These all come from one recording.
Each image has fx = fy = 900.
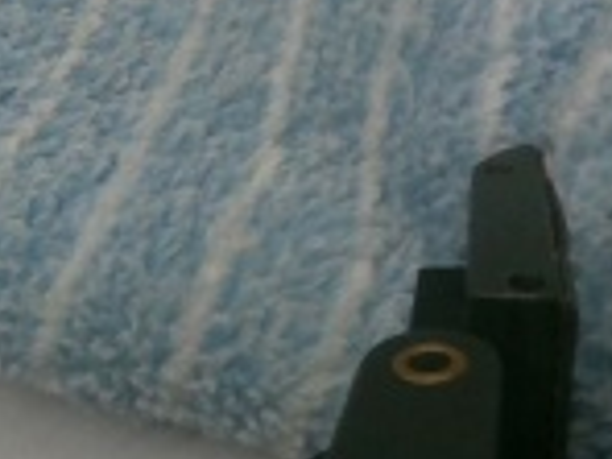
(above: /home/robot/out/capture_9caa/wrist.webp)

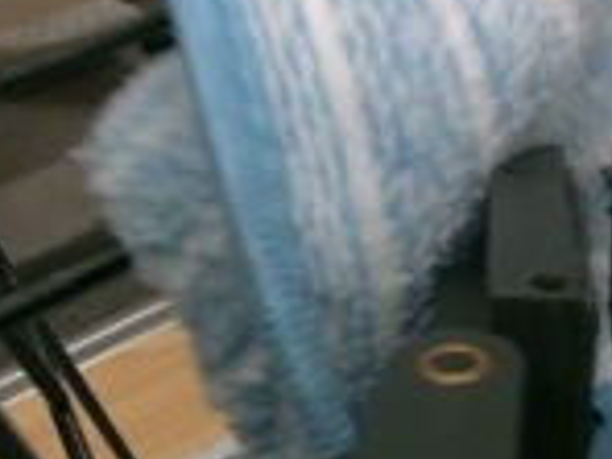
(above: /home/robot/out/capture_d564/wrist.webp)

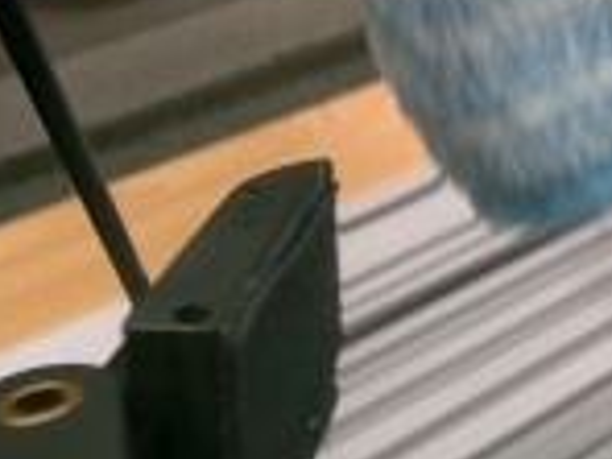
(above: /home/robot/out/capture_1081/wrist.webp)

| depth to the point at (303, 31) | 63.2 inches. |
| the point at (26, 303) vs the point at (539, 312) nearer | The point at (539, 312). |
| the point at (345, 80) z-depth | 59.0 inches. |
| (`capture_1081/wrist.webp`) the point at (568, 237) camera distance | 15.6 inches. |
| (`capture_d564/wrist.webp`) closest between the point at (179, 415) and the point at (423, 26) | The point at (423, 26). |
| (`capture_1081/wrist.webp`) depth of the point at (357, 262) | 16.0 inches. |
